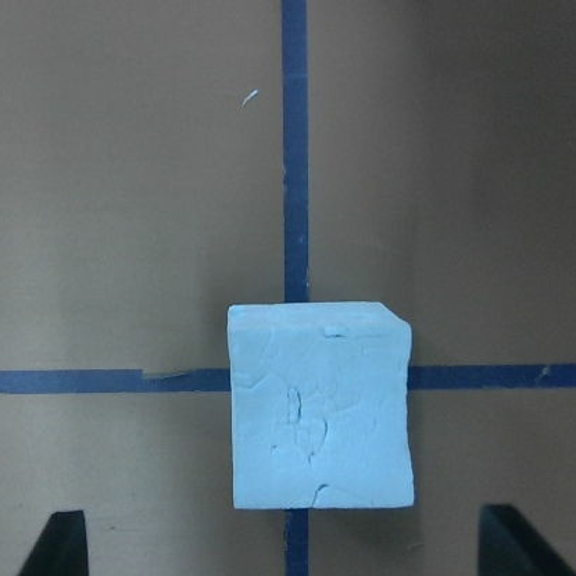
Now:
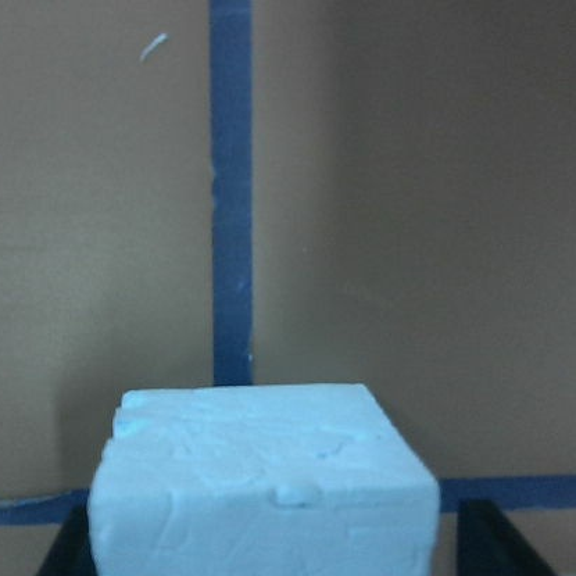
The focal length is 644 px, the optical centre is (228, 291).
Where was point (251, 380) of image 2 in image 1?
[308, 299]
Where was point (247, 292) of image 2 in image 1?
[305, 244]
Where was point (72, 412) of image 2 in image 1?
[197, 320]
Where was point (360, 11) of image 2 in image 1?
[373, 72]
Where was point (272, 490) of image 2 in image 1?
[322, 328]
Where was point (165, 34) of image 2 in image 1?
[257, 89]
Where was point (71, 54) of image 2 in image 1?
[201, 102]
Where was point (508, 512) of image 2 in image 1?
[477, 389]
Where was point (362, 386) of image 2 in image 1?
[380, 303]
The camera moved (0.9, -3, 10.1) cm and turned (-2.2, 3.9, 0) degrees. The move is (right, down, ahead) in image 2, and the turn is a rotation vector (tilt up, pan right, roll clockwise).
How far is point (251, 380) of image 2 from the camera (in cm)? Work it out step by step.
In image 1: (308, 299)
Lens distortion: small
Corrected for the turn = (308, 299) rotated by (2.2, -3.9, 0) degrees = (264, 274)
Disparity in y = 274 − 380 = -106 px
Pixels from centre = 274 − 291 = -17 px
Depth = (focal length × move down − pixels from centre × move ahead) / disparity = (644 × (-3) − (-17) × 10.1) / (-106) = (-1932 − (-171.7)) / (-106) = -1760.3 / (-106) = 16.6 cm
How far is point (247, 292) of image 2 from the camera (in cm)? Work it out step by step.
In image 1: (305, 244)
Lens distortion: small
Corrected for the turn = (305, 244) rotated by (2.2, -3.9, 0) degrees = (261, 219)
Disparity in y = 219 − 292 = -73 px
Pixels from centre = 219 − 291 = -72 px
Depth = (focal length × move down − pixels from centre × move ahead) / disparity = (644 × (-3) − (-72) × 10.1) / (-73) = (-1932 − (-727.2)) / (-73) = -1204.8 / (-73) = 16.5 cm
